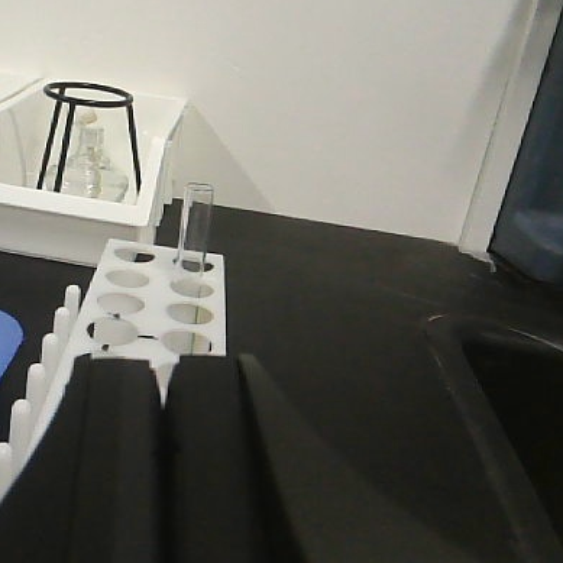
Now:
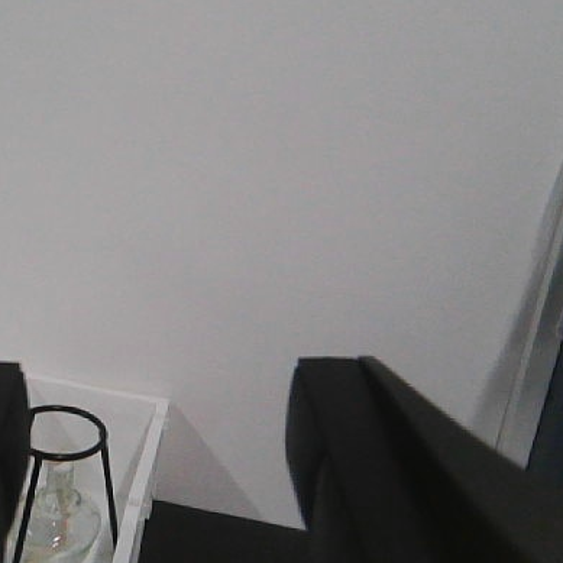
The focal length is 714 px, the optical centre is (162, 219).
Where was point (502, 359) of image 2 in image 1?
[504, 39]
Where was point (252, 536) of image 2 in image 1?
[265, 218]
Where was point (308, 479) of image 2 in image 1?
on the gripper
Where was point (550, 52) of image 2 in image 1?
out of view
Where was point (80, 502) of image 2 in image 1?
[109, 164]
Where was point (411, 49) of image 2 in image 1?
out of view
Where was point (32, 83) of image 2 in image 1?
out of view
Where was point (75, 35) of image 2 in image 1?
out of view
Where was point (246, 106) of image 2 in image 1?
out of view
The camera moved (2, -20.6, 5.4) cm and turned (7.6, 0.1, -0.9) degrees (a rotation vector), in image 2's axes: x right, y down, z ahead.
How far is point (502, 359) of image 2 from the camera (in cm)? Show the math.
In image 1: (504, 39)
Lens distortion: small
Without the rotation = (504, 39) rotated by (-7.6, -0.1, 0.9) degrees = (496, 142)
Shift in y = 142 - 359 = -217 px
Pixels from centre = 142 - 219 = -77 px
Depth = (focal length × move down - pixels from centre × move ahead) / shift = (714 × (-20.6) - (-77) × 5.4) / (-217) = (-14708.4 - (-415.8)) / (-217) = -14292.6 / (-217) = 65.9 cm
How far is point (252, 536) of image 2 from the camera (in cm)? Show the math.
In image 1: (265, 218)
Lens distortion: small
Without the rotation = (265, 218) rotated by (-7.6, -0.1, 0.9) degrees = (264, 315)
Shift in y = 315 - 536 = -221 px
Pixels from centre = 315 - 219 = 96 px
Depth = (focal length × move down - pixels from centre × move ahead) / shift = (714 × (-20.6) - 96 × 5.4) / (-221) = (-14708.4 - 518.4) / (-221) = -15226.8 / (-221) = 68.9 cm
